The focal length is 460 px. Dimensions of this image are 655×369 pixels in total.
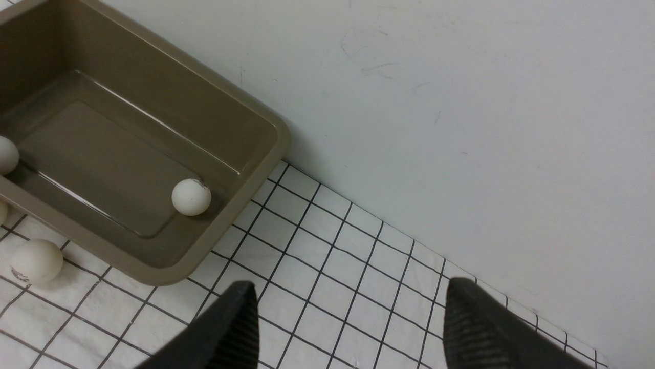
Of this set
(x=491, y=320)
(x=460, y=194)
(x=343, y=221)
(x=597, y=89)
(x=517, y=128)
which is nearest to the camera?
(x=491, y=320)

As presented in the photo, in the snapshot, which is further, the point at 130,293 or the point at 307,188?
the point at 307,188

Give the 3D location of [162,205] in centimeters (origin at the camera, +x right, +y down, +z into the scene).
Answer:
(-18.9, 1.3, 50.4)

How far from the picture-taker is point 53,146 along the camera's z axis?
1.636 feet

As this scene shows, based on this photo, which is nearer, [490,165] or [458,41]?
[458,41]

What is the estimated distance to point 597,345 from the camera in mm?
607

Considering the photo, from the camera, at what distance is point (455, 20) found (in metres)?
0.385

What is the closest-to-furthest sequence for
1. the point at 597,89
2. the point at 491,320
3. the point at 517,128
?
the point at 491,320 → the point at 597,89 → the point at 517,128

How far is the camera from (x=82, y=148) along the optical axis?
1.669 ft

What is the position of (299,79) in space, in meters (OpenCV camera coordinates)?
(-0.040, -0.121, 0.495)

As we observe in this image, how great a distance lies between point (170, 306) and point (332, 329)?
0.169 m

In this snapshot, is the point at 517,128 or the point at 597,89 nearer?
the point at 597,89

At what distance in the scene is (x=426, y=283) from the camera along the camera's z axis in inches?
22.58

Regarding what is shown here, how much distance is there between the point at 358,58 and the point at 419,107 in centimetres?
7.6

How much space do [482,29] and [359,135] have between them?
7.02 inches

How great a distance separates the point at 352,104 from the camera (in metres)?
0.490

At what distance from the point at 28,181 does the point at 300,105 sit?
287 millimetres

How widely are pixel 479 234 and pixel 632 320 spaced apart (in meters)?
0.205

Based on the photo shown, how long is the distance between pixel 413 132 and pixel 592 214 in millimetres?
195

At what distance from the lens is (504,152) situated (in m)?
0.456

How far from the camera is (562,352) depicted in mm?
80

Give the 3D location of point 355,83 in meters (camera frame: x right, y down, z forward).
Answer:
(0.019, -0.111, 0.469)

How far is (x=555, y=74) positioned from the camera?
383 mm
